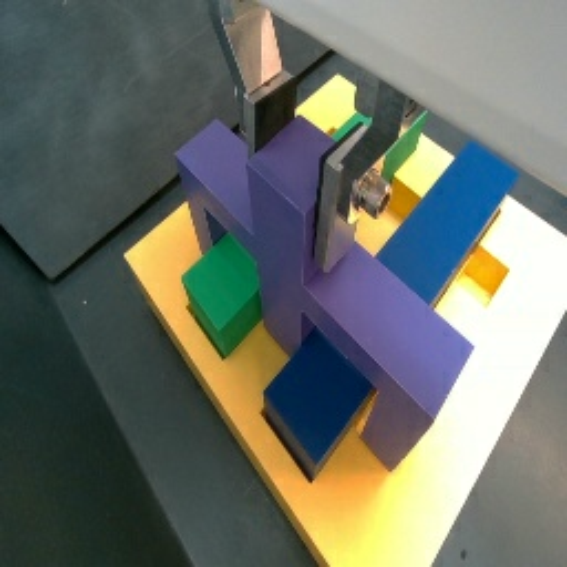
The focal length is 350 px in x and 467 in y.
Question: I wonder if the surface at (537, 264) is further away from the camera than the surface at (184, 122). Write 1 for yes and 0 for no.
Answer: 0

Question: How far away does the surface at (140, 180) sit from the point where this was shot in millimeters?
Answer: 328 mm

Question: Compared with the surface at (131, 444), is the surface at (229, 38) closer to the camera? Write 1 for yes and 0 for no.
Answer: 1

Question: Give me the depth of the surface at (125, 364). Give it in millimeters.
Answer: 270 mm

